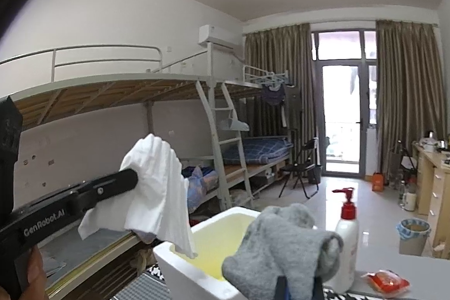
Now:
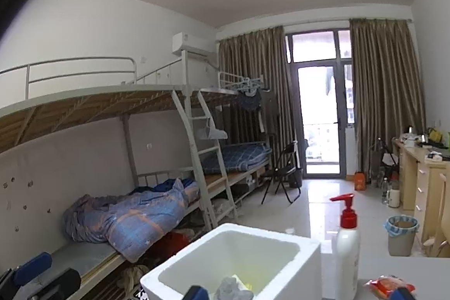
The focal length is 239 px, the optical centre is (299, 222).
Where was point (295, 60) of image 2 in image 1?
[320, 57]
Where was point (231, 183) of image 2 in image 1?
[250, 175]
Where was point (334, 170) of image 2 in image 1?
[354, 169]
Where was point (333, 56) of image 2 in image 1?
[358, 56]
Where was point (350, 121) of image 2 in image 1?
[372, 122]
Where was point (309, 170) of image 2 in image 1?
[328, 168]
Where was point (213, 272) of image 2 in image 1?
[220, 249]
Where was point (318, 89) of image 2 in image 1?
[342, 88]
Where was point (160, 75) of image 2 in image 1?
[185, 65]
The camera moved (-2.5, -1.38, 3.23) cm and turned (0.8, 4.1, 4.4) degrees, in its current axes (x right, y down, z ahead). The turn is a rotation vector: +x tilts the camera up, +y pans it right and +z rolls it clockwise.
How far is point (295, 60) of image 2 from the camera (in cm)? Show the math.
In image 1: (320, 57)
Lens distortion: too large to triangulate
Estimated depth ≈ 333.8 cm
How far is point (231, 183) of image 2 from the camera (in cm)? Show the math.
In image 1: (250, 175)
Lens distortion: small
Without the rotation = (250, 175) rotated by (-0.8, -4.1, -4.4) degrees = (229, 182)
Shift in x = 229 − 231 = -2 px, too small to triangulate
Estimated depth ≈ 269.8 cm
